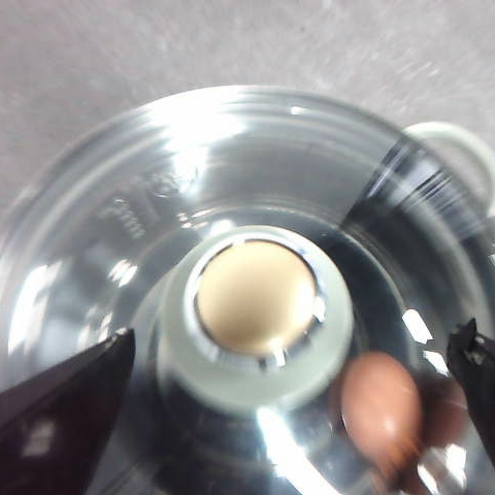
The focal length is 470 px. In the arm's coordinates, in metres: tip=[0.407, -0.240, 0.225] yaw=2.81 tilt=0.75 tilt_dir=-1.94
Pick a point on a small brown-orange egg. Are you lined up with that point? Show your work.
Small brown-orange egg: pixel (382, 405)
Where the gripper would land if lowered vertically: (292, 356)
Error right in the picture ≈ 0.051 m
Error up in the picture ≈ -0.008 m
Picture right, in the arm's axes = (cos(yaw), sin(yaw)) = (cos(2.81), sin(2.81)) = (-0.946, 0.326)
Picture up, in the arm's axes = (-sin(yaw), cos(yaw)) = (-0.326, -0.946)
Move = error right × picture right + error up × picture up = 0.051 × (-0.946, 0.326) + (-0.008) × (-0.326, -0.946) = (-0.046, 0.024) m
Target = tip + move = (0.407, -0.240) + (-0.046, 0.024) = (0.361, -0.216) m
Length of the move = √((-0.046)² + 0.024²) = 0.052 m
Lined up (within 0.02 m)? 0.052 ≥ 0.02, so no
